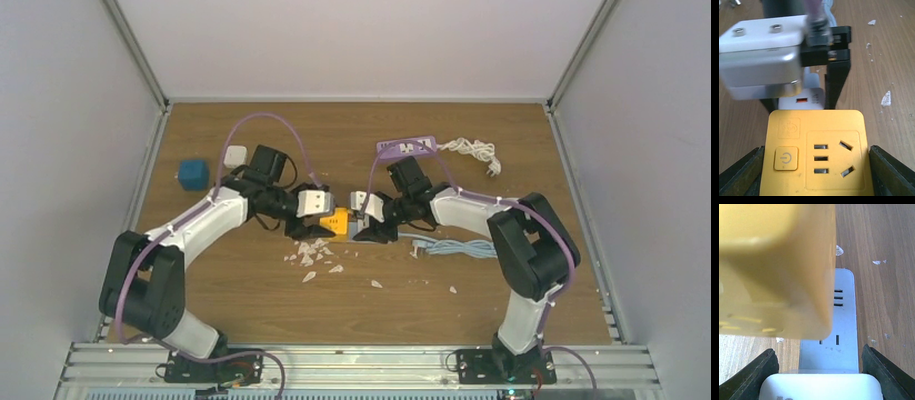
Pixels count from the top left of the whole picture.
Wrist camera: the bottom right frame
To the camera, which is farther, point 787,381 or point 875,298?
point 875,298

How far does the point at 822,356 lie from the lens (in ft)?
0.381

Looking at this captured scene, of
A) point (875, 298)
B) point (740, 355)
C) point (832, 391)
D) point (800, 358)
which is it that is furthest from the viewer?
point (875, 298)

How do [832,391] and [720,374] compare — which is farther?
[720,374]

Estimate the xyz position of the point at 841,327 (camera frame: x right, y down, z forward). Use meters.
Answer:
(0.019, 0.020, 0.125)

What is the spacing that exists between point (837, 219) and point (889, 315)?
136mm

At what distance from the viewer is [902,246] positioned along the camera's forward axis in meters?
0.193

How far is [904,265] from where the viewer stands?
0.600 ft

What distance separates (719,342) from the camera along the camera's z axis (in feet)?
0.473

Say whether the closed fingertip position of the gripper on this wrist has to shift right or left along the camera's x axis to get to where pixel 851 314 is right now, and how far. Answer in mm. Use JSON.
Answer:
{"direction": "right", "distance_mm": 26}

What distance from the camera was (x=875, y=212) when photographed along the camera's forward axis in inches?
8.39

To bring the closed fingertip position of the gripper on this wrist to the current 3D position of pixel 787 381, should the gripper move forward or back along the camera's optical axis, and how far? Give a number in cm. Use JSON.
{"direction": "back", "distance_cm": 3.0}

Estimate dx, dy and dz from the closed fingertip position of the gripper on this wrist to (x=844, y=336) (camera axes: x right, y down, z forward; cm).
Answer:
(2.0, -0.7, 2.7)

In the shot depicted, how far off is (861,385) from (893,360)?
0.097 metres

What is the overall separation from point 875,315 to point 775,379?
0.122 metres

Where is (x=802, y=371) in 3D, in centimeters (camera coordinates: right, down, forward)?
(-1.0, 4.7, 10.6)

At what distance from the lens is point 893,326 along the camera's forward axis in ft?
0.512

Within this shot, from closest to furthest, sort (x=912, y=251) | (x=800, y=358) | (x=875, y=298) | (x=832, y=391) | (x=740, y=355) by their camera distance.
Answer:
(x=832, y=391) → (x=800, y=358) → (x=740, y=355) → (x=875, y=298) → (x=912, y=251)

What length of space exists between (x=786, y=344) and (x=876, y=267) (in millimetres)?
128

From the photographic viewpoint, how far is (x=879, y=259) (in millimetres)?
185

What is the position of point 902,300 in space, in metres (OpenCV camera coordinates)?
(0.090, -0.002, 0.167)

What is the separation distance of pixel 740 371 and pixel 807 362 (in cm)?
5.7

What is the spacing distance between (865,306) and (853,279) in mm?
36

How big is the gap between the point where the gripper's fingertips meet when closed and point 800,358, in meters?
0.025

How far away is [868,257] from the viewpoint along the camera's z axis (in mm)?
185

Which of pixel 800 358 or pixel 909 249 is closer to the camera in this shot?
pixel 800 358

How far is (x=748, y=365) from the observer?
0.071 meters
